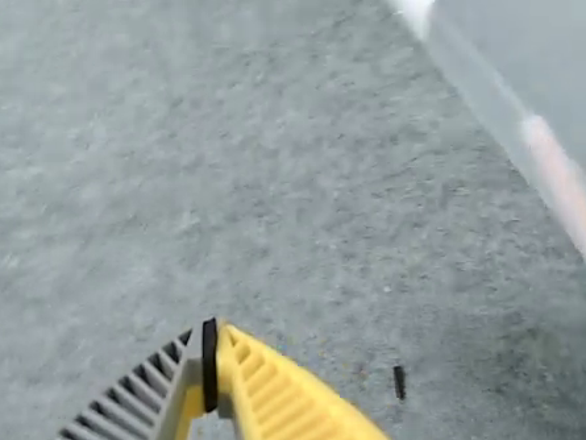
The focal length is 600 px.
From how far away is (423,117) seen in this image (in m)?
0.301

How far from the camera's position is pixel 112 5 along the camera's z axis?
0.385m

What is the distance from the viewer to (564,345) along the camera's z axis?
240mm

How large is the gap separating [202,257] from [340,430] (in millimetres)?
196

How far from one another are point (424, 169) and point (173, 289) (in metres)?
0.131

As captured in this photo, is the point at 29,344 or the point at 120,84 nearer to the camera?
the point at 29,344

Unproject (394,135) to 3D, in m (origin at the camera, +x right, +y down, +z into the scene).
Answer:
(0.049, -0.041, 0.299)

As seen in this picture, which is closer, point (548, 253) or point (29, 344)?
point (548, 253)

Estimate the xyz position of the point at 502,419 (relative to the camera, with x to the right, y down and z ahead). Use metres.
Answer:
(0.078, 0.075, 0.231)

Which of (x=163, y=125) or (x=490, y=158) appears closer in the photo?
(x=490, y=158)

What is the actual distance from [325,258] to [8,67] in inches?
9.89

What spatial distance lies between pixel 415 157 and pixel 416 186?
0.016 metres

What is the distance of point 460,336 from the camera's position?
24.8cm

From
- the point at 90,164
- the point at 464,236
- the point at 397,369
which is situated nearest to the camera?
the point at 397,369

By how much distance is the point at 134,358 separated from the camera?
268 millimetres

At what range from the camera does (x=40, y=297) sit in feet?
0.959

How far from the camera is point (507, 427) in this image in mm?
230

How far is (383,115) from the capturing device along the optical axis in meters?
0.306

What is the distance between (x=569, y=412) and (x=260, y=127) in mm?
191

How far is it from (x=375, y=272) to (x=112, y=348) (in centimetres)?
12.6

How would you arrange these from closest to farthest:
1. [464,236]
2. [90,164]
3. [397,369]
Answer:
[397,369] → [464,236] → [90,164]

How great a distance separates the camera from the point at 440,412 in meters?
0.236

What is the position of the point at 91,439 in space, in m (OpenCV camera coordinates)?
(-0.031, 0.034, 0.089)
